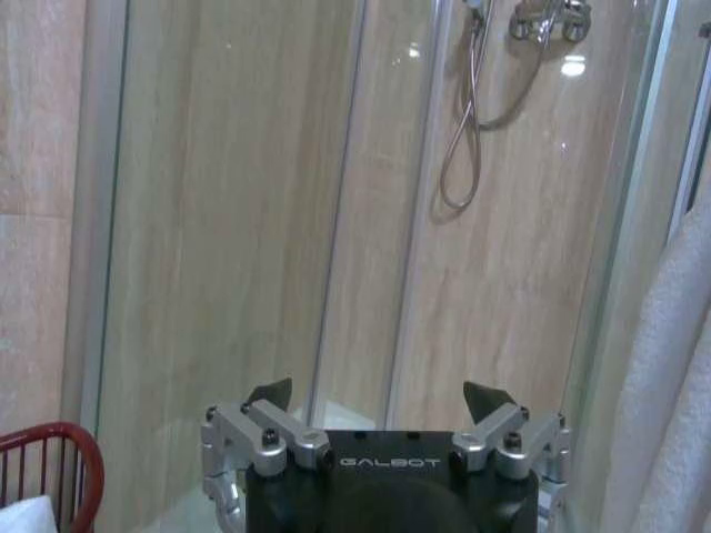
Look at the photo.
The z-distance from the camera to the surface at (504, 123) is 42.0 in.
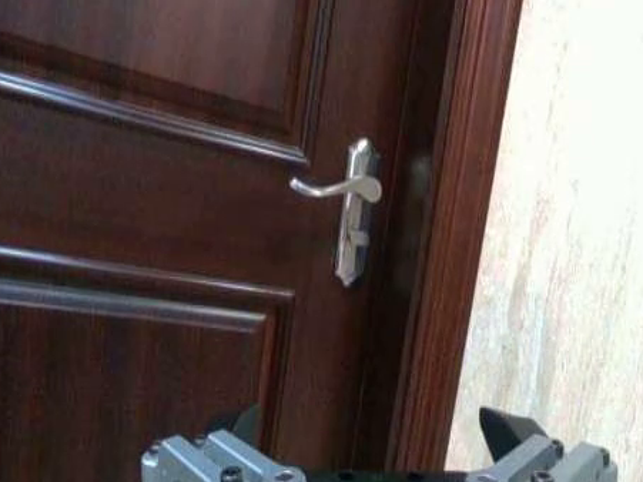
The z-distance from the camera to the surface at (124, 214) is 20.9 in.
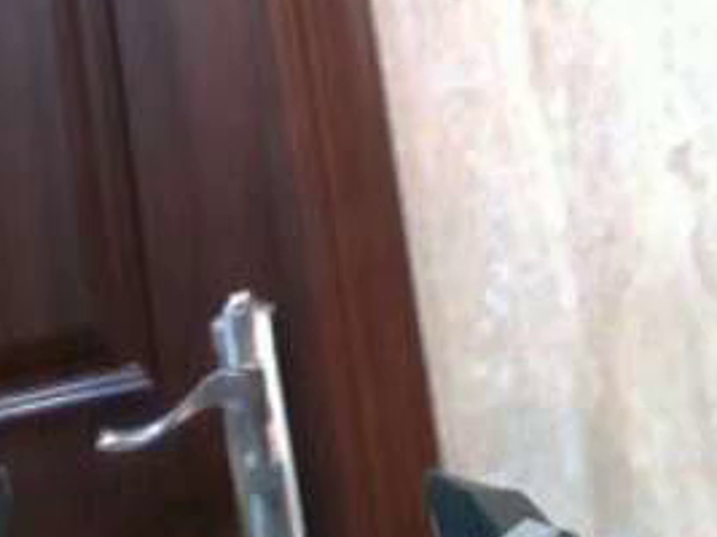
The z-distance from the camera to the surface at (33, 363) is 24.4 in.
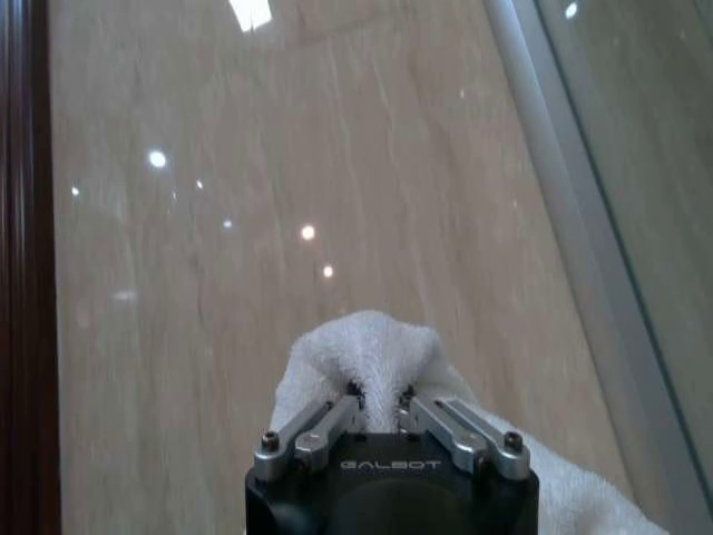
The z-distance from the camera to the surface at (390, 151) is 14.8 in.
